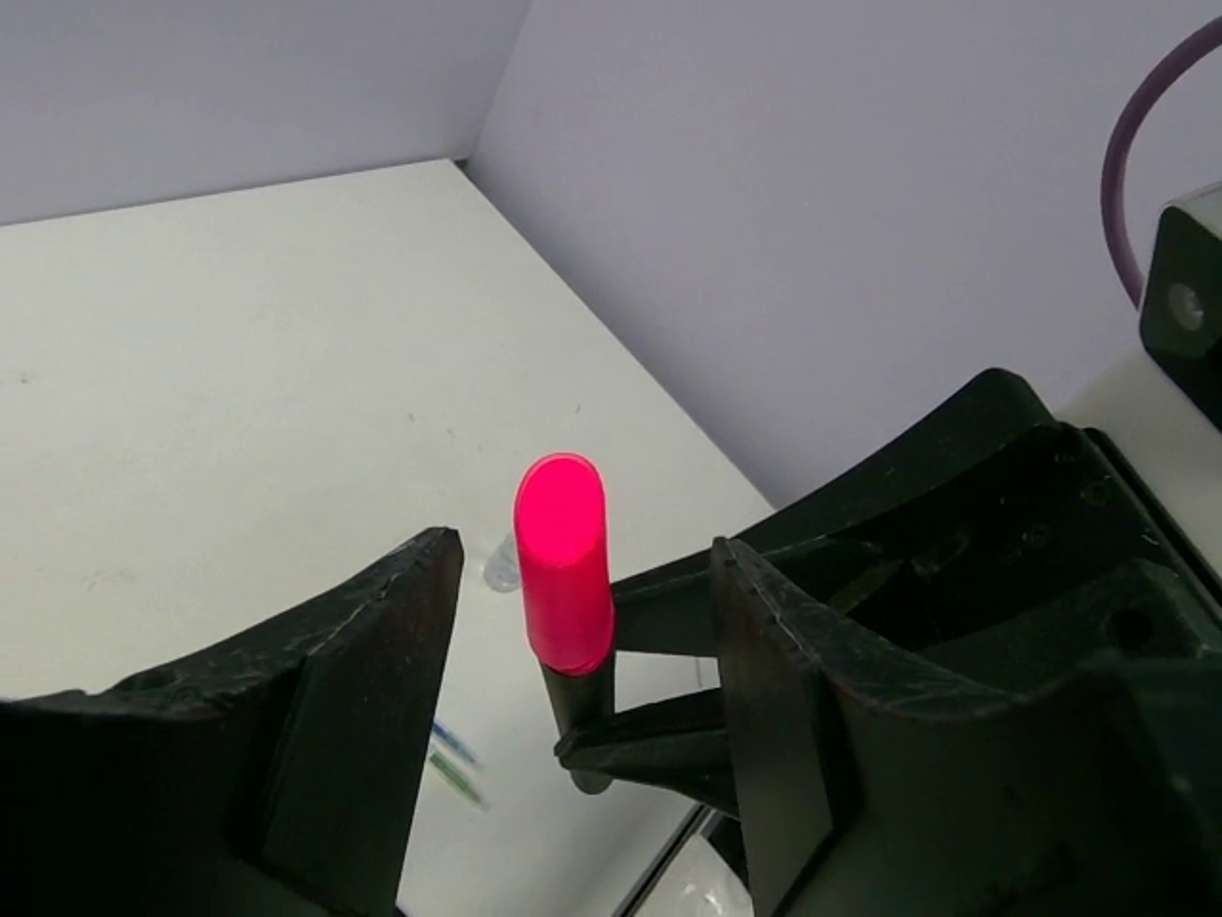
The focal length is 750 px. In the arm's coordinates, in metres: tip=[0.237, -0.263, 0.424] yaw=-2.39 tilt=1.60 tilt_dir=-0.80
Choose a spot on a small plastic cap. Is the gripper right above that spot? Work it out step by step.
Small plastic cap: at (562, 501)
Going straight down, the gripper lands at: (271, 913)
Gap right in the image ~ -0.013 m, ignoring height (the point only appears right of the landing spot because of the viewpoint)
Gap up in the image ~ -0.007 m, ignoring height (the point only appears above the landing spot because of the viewpoint)
Image right, in the arm's axes = (cos(yaw), sin(yaw)) = (cos(-2.39), sin(-2.39)) = (-0.731, -0.683)
Image up, in the arm's axes = (-sin(yaw), cos(yaw)) = (0.683, -0.731)
Move = gap right * image right + gap up * image up = -0.013 * (-0.731, -0.683) + (-0.007) * (0.683, -0.731) = (0.005, 0.014) m
New position = tip + move = (0.237, -0.263) + (0.005, 0.014) = (0.242, -0.249) m
Length of the move = sqrt(0.005**2 + 0.014**2) = 0.015 m
Lined up (within 0.02 m)? 0.015 < 0.02, so yes
